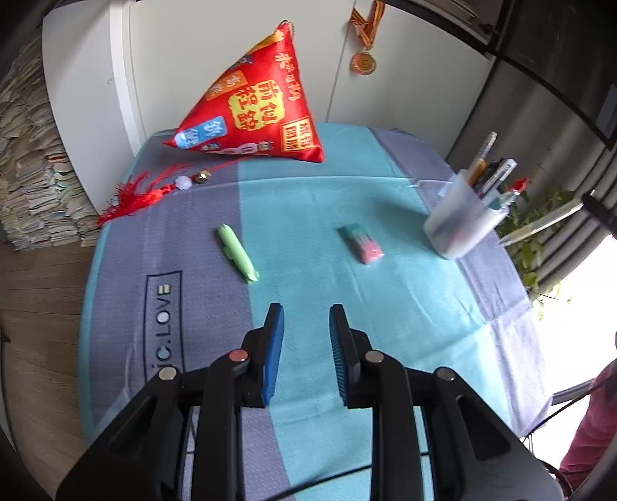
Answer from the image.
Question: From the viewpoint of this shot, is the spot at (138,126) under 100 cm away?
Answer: Yes

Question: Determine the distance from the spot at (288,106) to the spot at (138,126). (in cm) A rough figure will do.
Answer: Approx. 50 cm

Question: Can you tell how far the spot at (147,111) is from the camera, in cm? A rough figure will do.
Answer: Approx. 42 cm

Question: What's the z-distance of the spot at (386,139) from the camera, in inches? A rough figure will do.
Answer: Approx. 16 in

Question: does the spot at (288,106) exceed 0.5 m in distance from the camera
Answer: No

